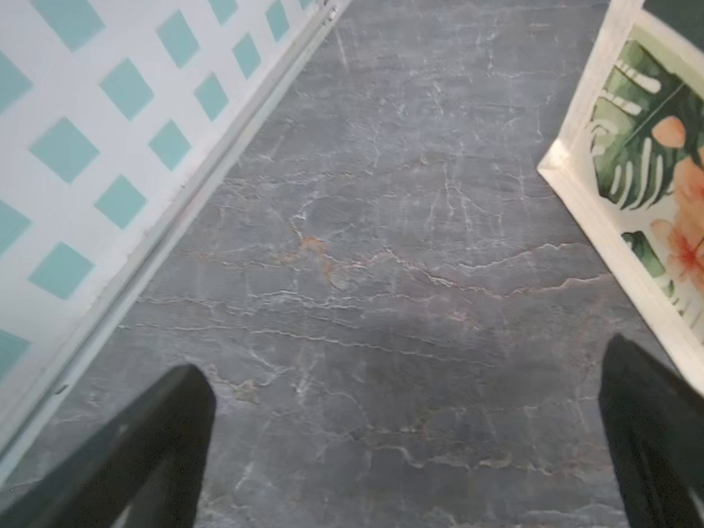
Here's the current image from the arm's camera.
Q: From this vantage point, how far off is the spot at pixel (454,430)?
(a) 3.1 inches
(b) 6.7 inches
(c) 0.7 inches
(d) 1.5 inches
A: (b)
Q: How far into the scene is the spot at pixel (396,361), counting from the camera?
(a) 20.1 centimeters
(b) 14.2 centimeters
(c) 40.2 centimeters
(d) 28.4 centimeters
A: (a)
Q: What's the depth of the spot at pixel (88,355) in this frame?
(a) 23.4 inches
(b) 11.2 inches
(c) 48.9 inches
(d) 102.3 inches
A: (b)
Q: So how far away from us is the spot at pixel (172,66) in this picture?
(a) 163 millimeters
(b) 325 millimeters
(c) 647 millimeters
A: (b)
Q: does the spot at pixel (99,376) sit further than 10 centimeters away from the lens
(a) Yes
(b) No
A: (a)
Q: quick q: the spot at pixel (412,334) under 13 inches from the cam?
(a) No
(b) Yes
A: (b)
